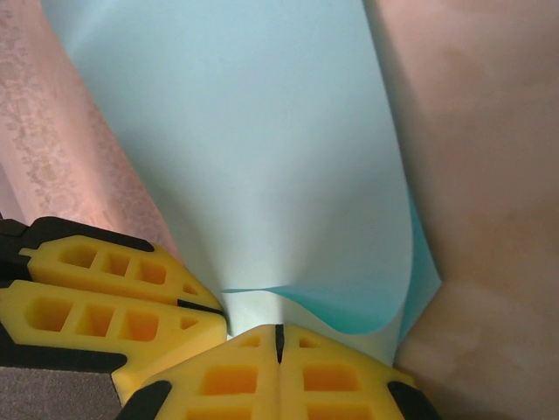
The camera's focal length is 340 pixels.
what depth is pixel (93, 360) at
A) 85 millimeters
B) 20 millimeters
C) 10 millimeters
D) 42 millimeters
A
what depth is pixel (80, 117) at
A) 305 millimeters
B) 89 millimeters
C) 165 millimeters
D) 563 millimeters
C
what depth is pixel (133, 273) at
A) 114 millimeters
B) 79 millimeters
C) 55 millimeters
A
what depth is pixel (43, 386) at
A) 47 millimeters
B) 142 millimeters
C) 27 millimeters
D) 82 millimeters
D
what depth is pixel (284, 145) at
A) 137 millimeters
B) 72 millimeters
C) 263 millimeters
B
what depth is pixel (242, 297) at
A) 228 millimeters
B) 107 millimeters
B
